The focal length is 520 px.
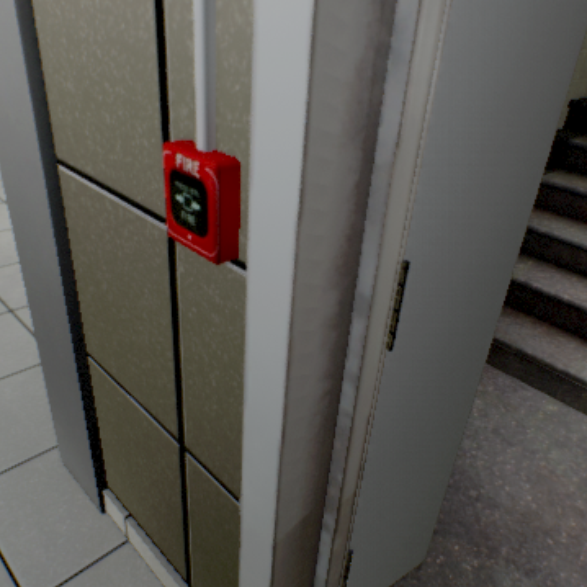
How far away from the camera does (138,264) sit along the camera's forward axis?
1.01 meters

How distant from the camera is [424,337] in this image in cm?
100

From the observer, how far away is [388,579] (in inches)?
57.4

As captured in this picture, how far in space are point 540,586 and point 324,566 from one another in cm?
87

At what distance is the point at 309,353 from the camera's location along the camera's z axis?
75 cm

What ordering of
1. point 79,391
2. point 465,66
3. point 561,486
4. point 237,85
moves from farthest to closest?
point 561,486, point 79,391, point 465,66, point 237,85

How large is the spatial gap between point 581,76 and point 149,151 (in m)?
3.27

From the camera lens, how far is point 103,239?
3.58 feet

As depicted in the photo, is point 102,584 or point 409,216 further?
point 102,584

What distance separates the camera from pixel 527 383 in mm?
2365

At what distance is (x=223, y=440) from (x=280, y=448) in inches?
8.6

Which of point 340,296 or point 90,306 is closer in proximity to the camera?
point 340,296

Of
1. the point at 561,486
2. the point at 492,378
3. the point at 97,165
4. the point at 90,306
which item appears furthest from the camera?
the point at 492,378

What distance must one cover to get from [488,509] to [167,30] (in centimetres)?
172

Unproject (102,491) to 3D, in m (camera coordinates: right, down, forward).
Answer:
(-0.58, 0.60, 1.62)

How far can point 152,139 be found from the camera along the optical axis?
84cm

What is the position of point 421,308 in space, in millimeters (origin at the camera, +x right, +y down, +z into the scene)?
(236, 27, 948)

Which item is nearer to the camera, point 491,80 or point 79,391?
point 491,80

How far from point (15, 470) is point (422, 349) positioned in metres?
1.50

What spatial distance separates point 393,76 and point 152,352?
2.38 feet

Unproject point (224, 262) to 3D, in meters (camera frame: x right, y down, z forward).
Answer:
(-0.10, -0.04, 0.76)

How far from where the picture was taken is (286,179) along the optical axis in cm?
61

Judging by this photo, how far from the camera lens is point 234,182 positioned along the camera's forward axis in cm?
70
